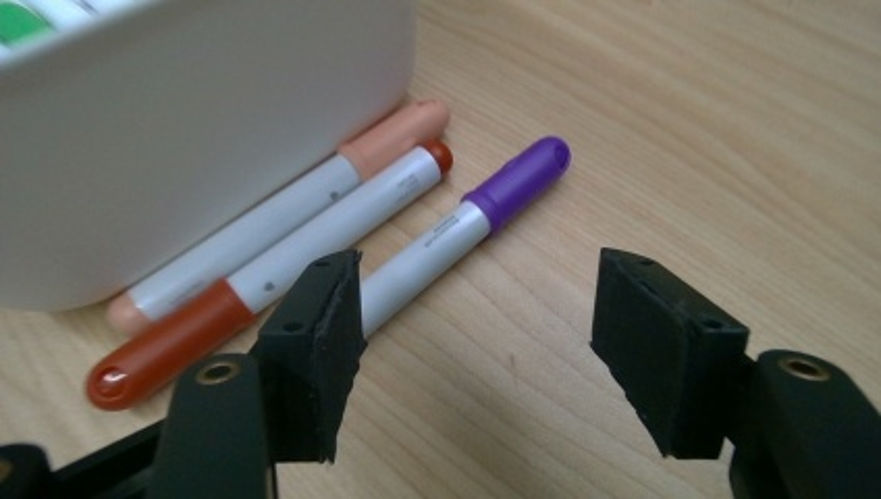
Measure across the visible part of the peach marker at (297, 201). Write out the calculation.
Physical size ≈ 13.2 cm
Edges: (113, 324), (444, 105)
Size in the image = √((444 - 113)² + (324 - 105)²) = 397 px
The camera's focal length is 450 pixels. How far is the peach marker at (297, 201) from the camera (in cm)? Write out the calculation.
Depth = focal length · physical size / size in the image = 450 · 13.2 / 397 = 15.0 cm
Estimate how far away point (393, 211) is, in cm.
15.9
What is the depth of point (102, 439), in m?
0.13
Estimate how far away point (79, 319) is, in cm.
14.6
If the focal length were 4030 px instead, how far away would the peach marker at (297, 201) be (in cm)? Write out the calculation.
Depth = focal length · physical size / size in the image = 4030 · 13.2 / 397 = 134.0 cm
